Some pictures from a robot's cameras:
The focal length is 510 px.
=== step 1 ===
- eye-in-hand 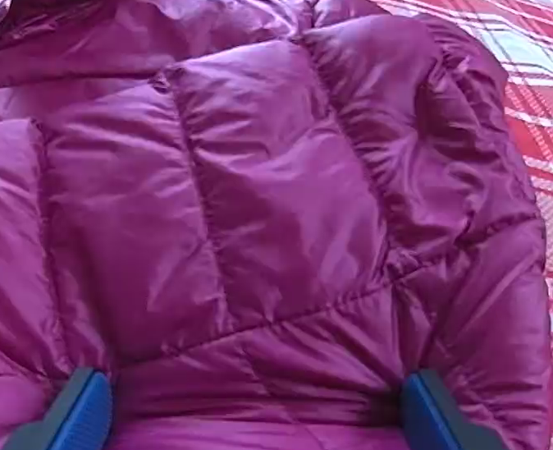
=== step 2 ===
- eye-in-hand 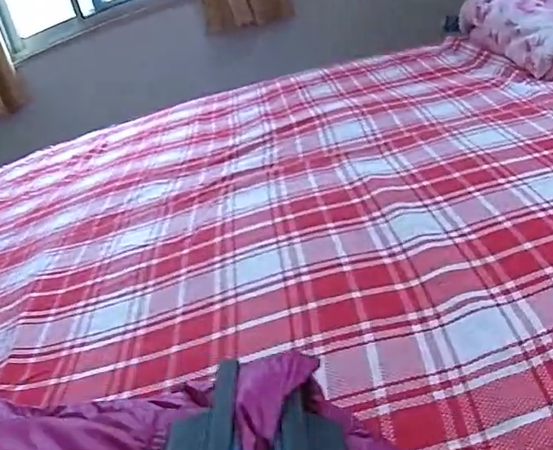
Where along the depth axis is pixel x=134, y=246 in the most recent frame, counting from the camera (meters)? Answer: 0.618 m
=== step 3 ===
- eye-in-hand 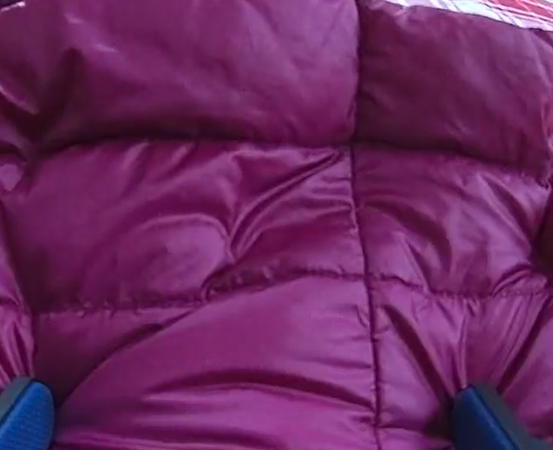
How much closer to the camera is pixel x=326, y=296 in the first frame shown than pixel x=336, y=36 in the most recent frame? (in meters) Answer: 0.026 m
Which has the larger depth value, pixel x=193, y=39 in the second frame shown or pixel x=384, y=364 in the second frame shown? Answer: pixel x=193, y=39 in the second frame shown
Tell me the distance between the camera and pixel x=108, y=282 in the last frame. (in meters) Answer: 0.113 m
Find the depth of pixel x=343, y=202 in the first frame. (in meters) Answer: 0.125 m
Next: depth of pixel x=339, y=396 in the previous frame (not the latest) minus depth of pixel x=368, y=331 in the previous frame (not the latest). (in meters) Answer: -0.051 m
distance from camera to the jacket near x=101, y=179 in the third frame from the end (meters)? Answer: 0.129 m
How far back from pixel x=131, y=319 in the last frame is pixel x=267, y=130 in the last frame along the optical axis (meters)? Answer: 0.025 m
